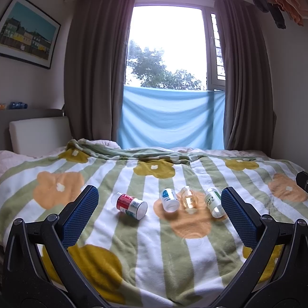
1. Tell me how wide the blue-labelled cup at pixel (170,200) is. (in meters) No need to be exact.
0.05 m
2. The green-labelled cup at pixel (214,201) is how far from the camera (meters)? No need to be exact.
0.45 m
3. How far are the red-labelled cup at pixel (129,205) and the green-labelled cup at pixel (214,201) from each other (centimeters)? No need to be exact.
28 cm
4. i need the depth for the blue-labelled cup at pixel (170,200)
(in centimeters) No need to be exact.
48 cm
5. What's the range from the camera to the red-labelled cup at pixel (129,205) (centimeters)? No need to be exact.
44 cm
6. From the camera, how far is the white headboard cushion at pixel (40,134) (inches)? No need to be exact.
30 in
